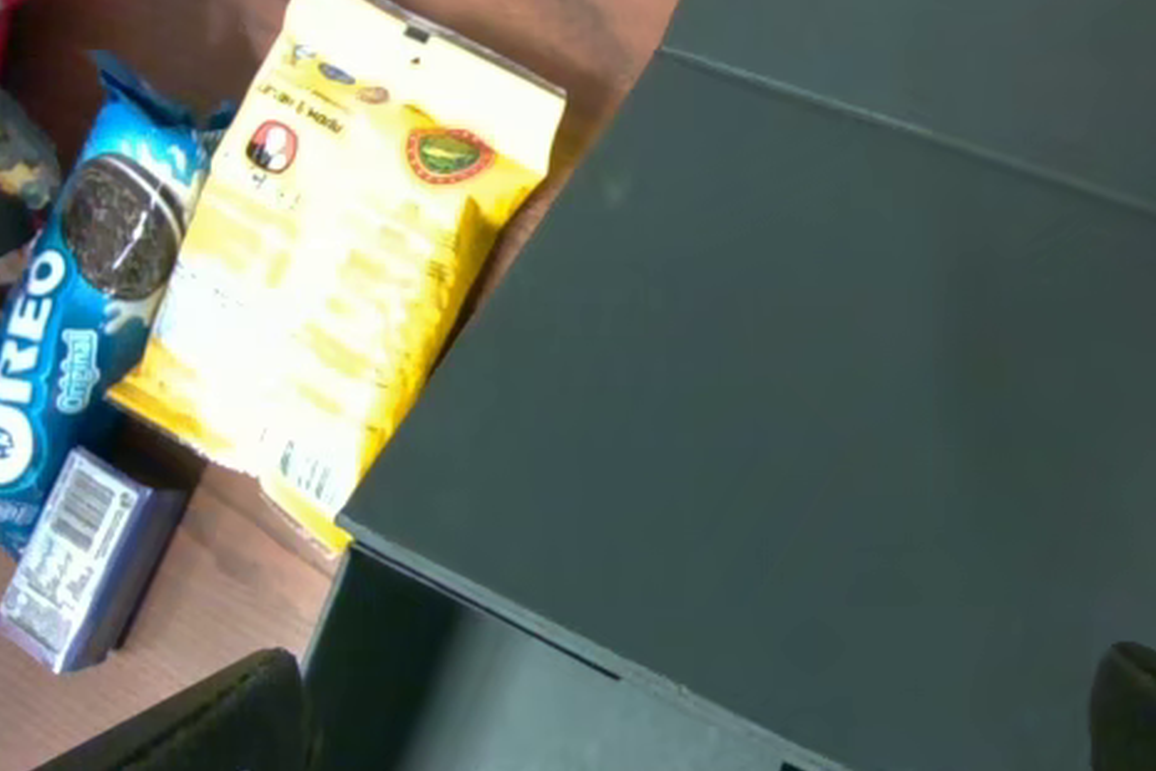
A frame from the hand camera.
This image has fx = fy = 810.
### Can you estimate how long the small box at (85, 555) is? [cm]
8.3 cm

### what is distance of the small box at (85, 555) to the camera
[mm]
289 mm

